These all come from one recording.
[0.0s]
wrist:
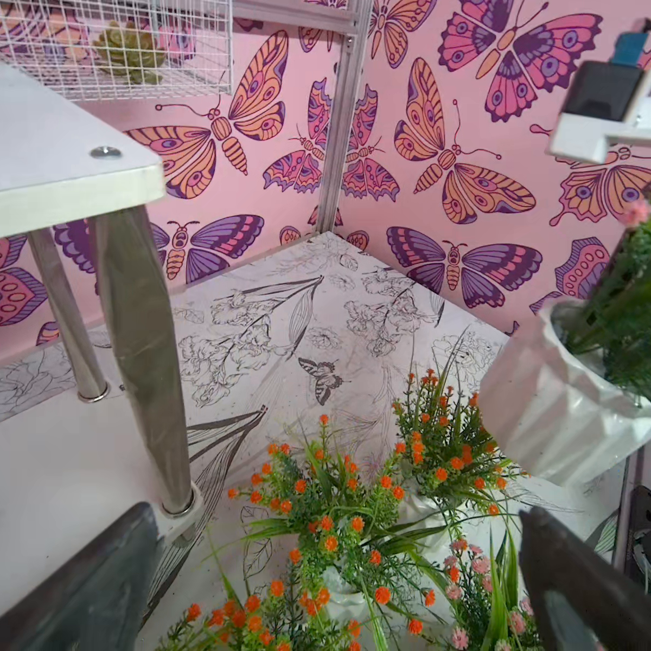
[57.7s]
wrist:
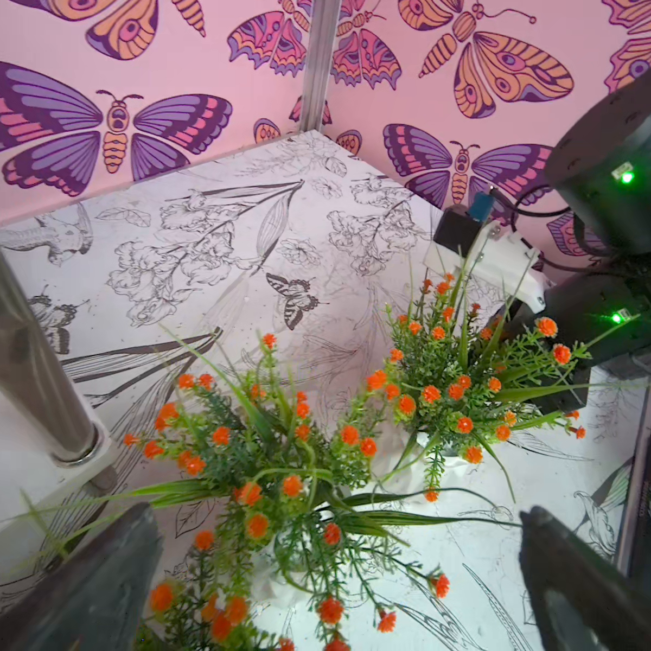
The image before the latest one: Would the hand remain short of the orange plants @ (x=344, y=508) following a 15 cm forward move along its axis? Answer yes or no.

No

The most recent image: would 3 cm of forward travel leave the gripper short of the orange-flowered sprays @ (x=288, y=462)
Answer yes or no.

Yes

